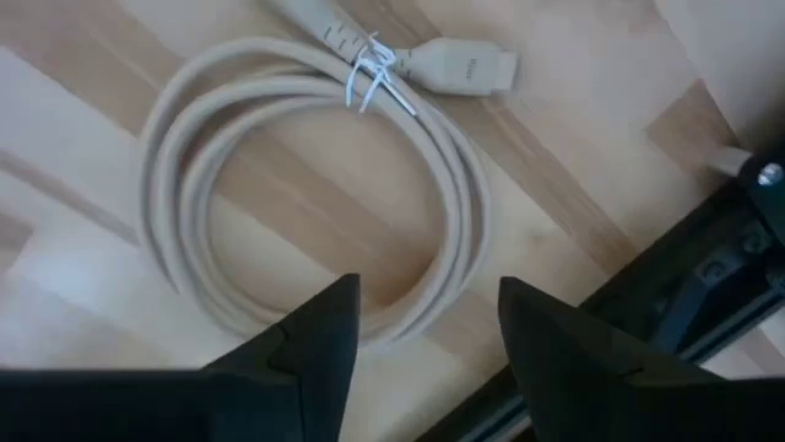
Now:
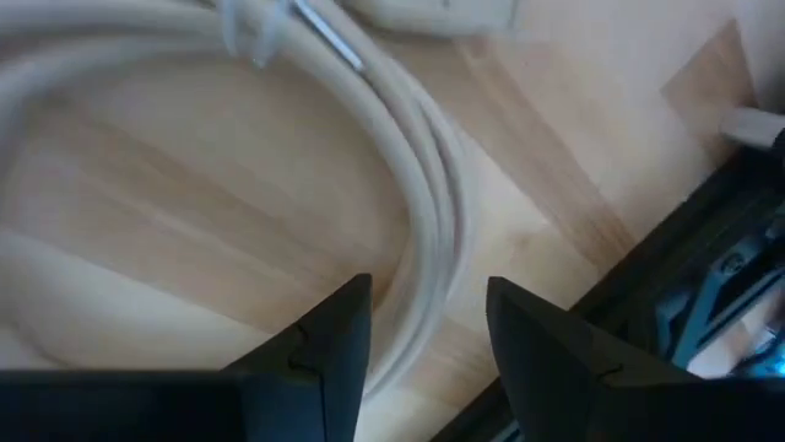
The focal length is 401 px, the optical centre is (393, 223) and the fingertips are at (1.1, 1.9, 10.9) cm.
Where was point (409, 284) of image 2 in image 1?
[438, 262]
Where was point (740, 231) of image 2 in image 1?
[718, 243]
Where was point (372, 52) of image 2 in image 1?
[423, 107]
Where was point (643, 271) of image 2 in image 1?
[640, 273]
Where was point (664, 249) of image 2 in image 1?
[659, 257]
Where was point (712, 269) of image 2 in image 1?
[695, 272]
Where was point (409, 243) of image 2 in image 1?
[442, 233]
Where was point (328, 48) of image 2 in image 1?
[398, 105]
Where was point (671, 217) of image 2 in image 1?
[669, 233]
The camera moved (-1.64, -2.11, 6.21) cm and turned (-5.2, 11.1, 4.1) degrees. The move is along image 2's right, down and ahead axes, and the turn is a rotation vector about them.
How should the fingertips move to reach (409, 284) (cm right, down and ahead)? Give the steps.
Match in image 1: (438, 262)
Lens distortion: small
With the camera's turn undone = (438, 262) rotated by (5.2, -11.1, -4.1) degrees = (361, 225)
Shift in y = 225 - 284 = -59 px
Pixels from centre = 225 - 223 = 2 px
Depth = (focal length * move down - pixels from centre * move ahead) / shift = (401 * (-2.11) - 2 * 6.21) / (-59) = (-846.11 - 12.42) / (-59) = -858.53 / (-59) = 14.6 cm
Right of the camera = (x - centre x) * depth / focal length = (409 - 393) * 14.6 / 401 = 0.6 cm
Down from the camera = (y - centre y) * depth / focal length = (284 - 223) * 14.6 / 401 = 2.2 cm
Offset = (right, down, depth) - fingertips = (0.6, 2.2, 14.6) - (1.1, 1.9, 10.9) = (-0.5, 0.3, 3.7) cm
Between the fingers? no
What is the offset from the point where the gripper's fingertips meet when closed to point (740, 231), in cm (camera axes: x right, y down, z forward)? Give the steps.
Match in image 1: (718, 243)
Lens distortion: small
With the camera's turn undone = (718, 243) rotated by (5.2, -11.1, -4.1) degrees = (605, 188)
Shift in x = 605 - 740 = -135 px
Pixels from centre = 605 - 393 = 212 px
Depth = (focal length * move right - pixels from centre * move ahead) / shift = (401 * (-1.64) - 212 * 6.21) / (-135) = (-657.64 - 1316.52) / (-135) = -1974.16 / (-135) = 14.6 cm
Right of the camera ~ 12.8 cm
Down from the camera ~ 0.3 cm
Offset = (right, down, depth) - fingertips = (12.8, 0.3, 14.6) - (1.1, 1.9, 10.9) = (11.7, -1.6, 3.7) cm
Between the fingers? no
